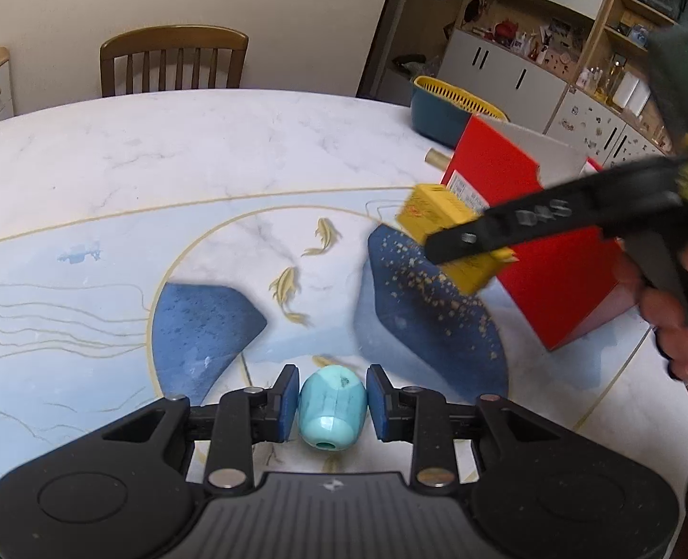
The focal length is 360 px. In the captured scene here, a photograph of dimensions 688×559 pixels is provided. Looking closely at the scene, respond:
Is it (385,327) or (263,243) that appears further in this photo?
(263,243)

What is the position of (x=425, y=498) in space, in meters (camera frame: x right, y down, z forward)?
(0.015, 0.039, 0.053)

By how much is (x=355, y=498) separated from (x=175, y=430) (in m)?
0.05

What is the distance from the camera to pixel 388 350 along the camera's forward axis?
8.77 inches

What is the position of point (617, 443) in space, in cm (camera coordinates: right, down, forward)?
(23.7, 13.8, 21.2)

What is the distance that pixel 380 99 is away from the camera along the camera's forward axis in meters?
2.92

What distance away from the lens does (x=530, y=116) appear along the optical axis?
1.79 metres

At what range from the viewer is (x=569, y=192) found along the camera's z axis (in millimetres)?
113

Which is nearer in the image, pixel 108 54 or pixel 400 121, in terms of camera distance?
pixel 400 121

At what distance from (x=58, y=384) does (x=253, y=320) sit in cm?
12.7

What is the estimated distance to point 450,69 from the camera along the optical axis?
2.19m

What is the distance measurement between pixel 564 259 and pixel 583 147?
1.91 m

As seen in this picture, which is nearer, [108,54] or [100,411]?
[100,411]

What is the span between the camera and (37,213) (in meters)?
0.21

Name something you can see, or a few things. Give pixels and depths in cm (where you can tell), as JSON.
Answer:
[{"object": "open red box", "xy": [493, 162], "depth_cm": 29.5}, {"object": "yellow liner", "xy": [448, 93]}, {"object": "patterned table", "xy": [194, 162], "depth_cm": 31.4}, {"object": "small teal egg-shaped sharpener", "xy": [332, 408], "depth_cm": 12.9}, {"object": "wooden chair", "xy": [174, 41], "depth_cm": 78.1}]

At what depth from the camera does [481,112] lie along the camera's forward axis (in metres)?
0.57

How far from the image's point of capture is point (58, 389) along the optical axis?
0.14 m

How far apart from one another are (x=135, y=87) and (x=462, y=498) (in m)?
1.20
